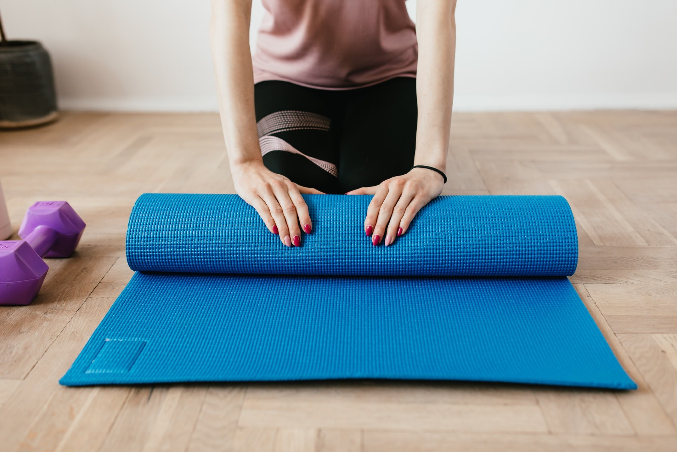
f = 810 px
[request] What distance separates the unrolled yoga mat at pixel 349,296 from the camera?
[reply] 1.078 metres
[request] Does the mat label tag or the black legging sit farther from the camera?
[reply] The black legging
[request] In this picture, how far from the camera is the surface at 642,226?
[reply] 1.317 metres
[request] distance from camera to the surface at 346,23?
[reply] 1.342 metres
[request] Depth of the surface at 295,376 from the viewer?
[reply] 0.935 metres
